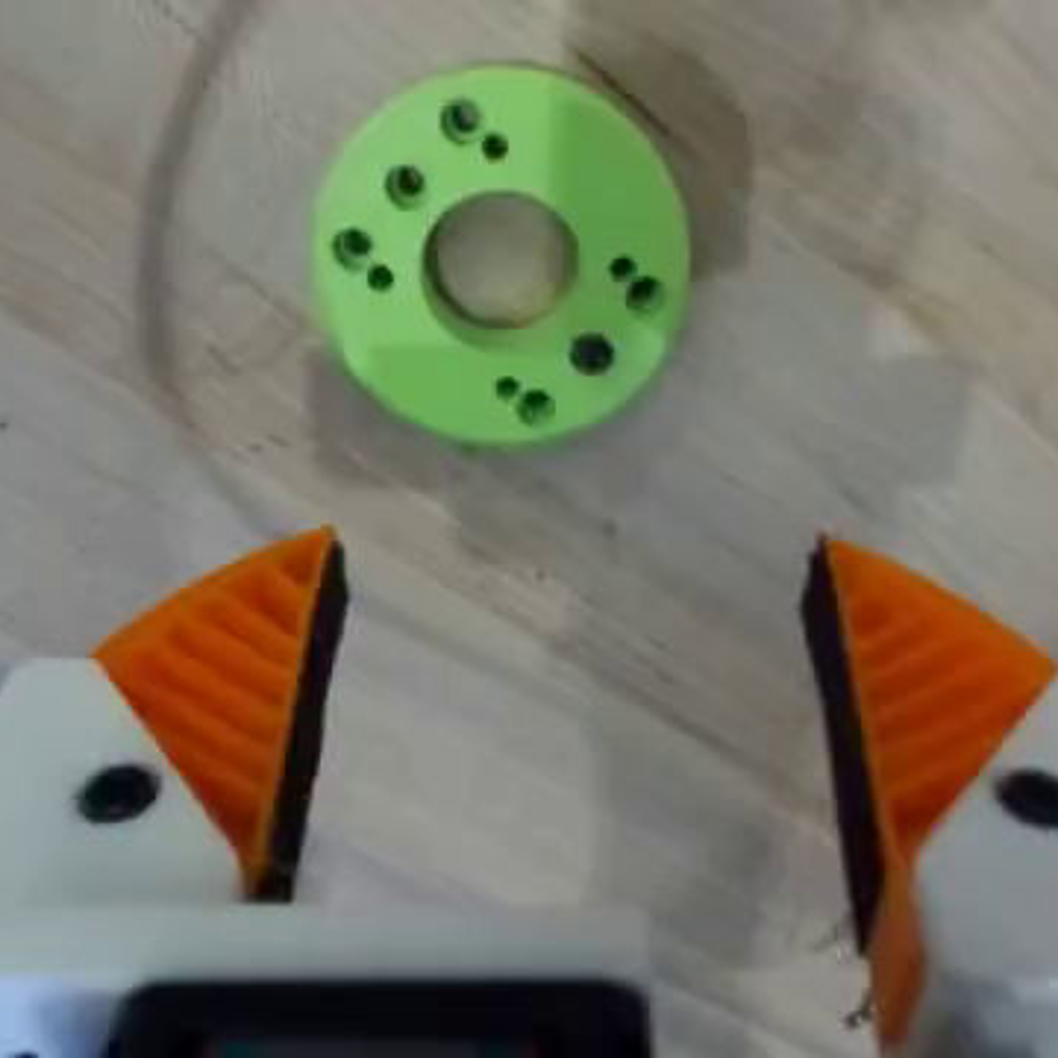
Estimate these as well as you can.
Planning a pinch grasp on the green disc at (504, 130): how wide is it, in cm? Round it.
9
